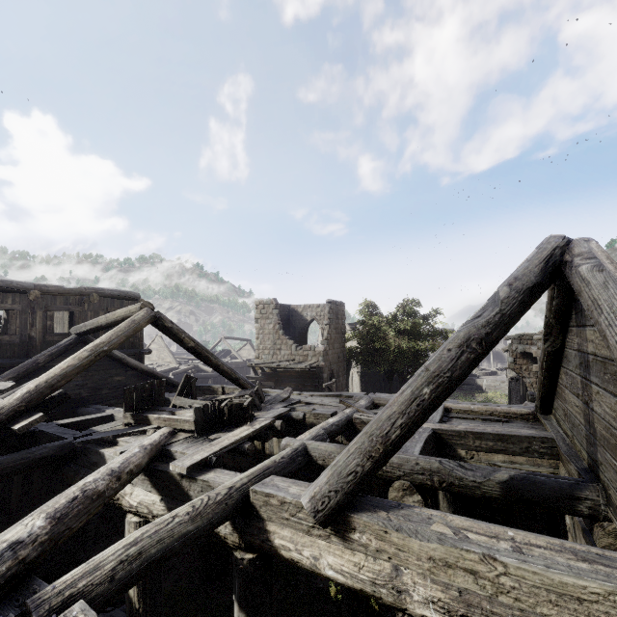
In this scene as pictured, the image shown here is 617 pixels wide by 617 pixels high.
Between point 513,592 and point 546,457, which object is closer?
point 513,592

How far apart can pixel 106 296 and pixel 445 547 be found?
52.8 ft

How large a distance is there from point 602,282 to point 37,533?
5954mm

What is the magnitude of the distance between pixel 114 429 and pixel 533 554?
777 centimetres

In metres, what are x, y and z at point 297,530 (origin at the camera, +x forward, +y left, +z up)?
(3.87, 0.14, -2.79)

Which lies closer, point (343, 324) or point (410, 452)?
point (410, 452)

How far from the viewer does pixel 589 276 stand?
331 cm

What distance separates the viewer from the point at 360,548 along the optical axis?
3.44 metres

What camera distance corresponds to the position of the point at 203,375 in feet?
105

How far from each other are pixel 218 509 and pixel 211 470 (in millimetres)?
1134

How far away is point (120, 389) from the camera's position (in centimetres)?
1212

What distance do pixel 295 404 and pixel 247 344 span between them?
38.6 meters

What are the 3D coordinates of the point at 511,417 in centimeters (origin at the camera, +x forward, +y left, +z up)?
(772, -508, -274)

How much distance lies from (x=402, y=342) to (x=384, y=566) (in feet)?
76.4

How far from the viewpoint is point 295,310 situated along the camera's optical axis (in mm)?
30594

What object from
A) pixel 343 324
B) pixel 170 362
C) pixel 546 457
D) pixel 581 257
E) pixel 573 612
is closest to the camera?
pixel 573 612

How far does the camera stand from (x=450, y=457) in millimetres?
6496

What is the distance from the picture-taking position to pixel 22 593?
2.55 meters

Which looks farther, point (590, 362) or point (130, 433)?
point (130, 433)

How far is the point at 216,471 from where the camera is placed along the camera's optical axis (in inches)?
193

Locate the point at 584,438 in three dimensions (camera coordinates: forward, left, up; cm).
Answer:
(441, -395, -186)

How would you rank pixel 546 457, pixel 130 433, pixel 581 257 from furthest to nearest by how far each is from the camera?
pixel 130 433
pixel 546 457
pixel 581 257

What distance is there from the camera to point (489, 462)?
6.14 meters
